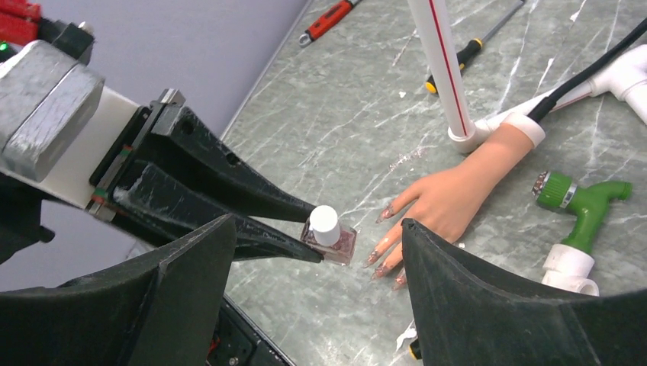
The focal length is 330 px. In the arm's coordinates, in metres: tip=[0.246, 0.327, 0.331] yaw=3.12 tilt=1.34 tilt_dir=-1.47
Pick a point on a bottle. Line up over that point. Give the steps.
Bottle: pixel (329, 235)
Going straight down, the gripper lands at: (450, 295)
Gap right in the picture ≈ -0.013 m
Gap up in the picture ≈ 0.005 m
Picture right, in the arm's axes = (cos(yaw), sin(yaw)) = (cos(3.12), sin(3.12)) = (-1.000, 0.022)
Picture up, in the arm's axes = (-sin(yaw), cos(yaw)) = (-0.022, -1.000)
Move = gap right * picture right + gap up * picture up = -0.013 * (-1.000, 0.022) + 0.005 * (-0.022, -1.000) = (0.013, -0.005) m
Target = tip + move = (0.246, 0.327) + (0.013, -0.005) = (0.259, 0.322) m
Length of the move = sqrt(0.013^2 + (-0.005)^2) = 0.014 m
Lined up before the move (within 0.02 m)? 0.014 < 0.02, so yes
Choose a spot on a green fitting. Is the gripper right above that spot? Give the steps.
Green fitting: pixel (558, 192)
Going straight down, the gripper lands at: (450, 295)
Gap right in the picture ≈ 0.134 m
Gap up in the picture ≈ 0.096 m
Picture right, in the arm's axes = (cos(yaw), sin(yaw)) = (cos(3.12), sin(3.12)) = (-1.000, 0.022)
Picture up, in the arm's axes = (-sin(yaw), cos(yaw)) = (-0.022, -1.000)
Move = gap right * picture right + gap up * picture up = 0.134 * (-1.000, 0.022) + 0.096 * (-0.022, -1.000) = (-0.136, -0.093) m
Target = tip + move = (0.246, 0.327) + (-0.136, -0.093) = (0.110, 0.234) m
Length of the move = sqrt((-0.136)^2 + (-0.093)^2) = 0.165 m
Lined up (within 0.02 m)? 0.165 >= 0.02, so no
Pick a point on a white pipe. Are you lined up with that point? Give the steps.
White pipe: pixel (457, 120)
Going straight down, the gripper lands at: (450, 295)
Gap right in the picture ≈ 0.052 m
Gap up in the picture ≈ 0.180 m
Picture right, in the arm's axes = (cos(yaw), sin(yaw)) = (cos(3.12), sin(3.12)) = (-1.000, 0.022)
Picture up, in the arm's axes = (-sin(yaw), cos(yaw)) = (-0.022, -1.000)
Move = gap right * picture right + gap up * picture up = 0.052 * (-1.000, 0.022) + 0.180 * (-0.022, -1.000) = (-0.056, -0.179) m
Target = tip + move = (0.246, 0.327) + (-0.056, -0.179) = (0.190, 0.148) m
Length of the move = sqrt((-0.056)^2 + (-0.179)^2) = 0.188 m
Lined up (within 0.02 m)? 0.188 >= 0.02, so no
